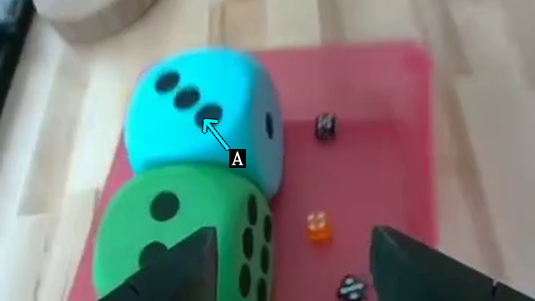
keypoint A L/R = Left
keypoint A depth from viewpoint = 0.246 metres
